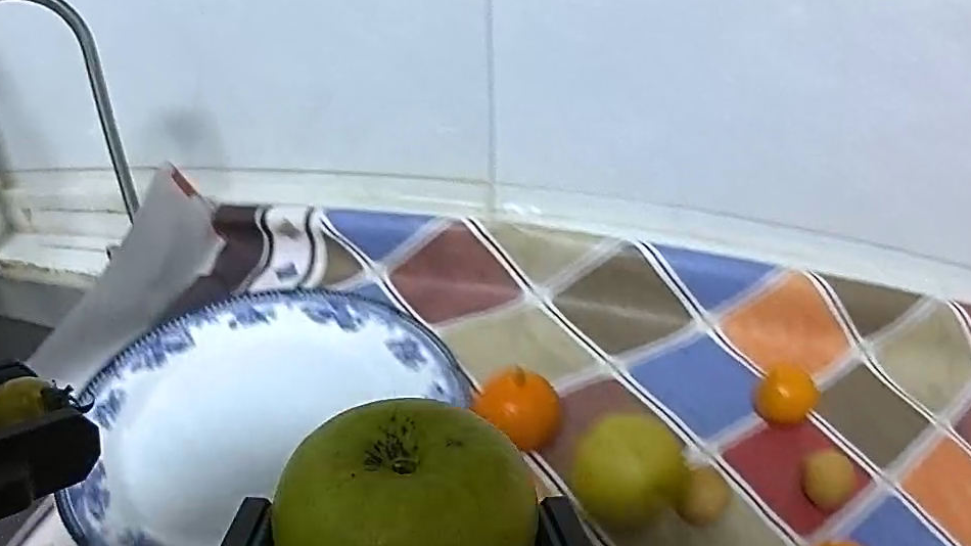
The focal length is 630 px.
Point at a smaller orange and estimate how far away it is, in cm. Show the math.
Location: (517, 402)
Opposite edges: (488, 378), (557, 433)
Apparent span = sqrt((557 - 488)**2 + (433 - 378)**2) = 88 px
Actual span ~ 4.2 cm
Distance = focal length * actual span / apparent span = 630 * 4.2 / 88 = 30.1 cm
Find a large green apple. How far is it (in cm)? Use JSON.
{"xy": [404, 512], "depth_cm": 9.8}
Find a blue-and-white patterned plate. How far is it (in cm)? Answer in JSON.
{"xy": [204, 406], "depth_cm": 33.7}
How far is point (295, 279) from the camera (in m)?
0.437
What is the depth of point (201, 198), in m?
0.438
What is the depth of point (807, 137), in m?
0.307
